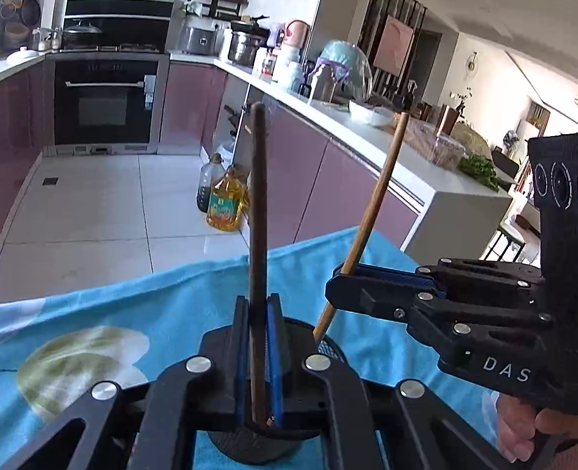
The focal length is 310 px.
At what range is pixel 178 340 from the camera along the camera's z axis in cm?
27.9

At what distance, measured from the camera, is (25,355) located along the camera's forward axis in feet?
0.624

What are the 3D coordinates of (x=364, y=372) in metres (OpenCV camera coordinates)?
(0.088, 0.153, 0.315)

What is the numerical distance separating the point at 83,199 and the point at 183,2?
5.947ft

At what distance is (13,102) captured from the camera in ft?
3.243

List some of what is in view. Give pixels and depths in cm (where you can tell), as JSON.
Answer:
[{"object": "dark brown chopstick", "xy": [259, 223], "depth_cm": 11.5}, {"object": "black mesh holder cup", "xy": [253, 445]}, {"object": "blue floral cloth", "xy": [4, 378]}, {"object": "pink sleeve", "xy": [571, 467]}]

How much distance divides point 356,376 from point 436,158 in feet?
2.926

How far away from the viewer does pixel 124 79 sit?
168.7 centimetres

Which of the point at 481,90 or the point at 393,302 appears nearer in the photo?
the point at 393,302

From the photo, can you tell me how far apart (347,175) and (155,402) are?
85.9 centimetres

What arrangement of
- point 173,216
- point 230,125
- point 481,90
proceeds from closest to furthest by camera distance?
1. point 173,216
2. point 230,125
3. point 481,90

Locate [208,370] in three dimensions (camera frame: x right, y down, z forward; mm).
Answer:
(-21, 37, 76)

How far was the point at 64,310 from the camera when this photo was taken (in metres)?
0.240

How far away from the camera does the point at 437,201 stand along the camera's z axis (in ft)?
2.079

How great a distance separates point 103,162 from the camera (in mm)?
1870

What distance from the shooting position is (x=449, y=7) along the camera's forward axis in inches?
107.80

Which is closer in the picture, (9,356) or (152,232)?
(9,356)

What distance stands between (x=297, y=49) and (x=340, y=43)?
251 millimetres
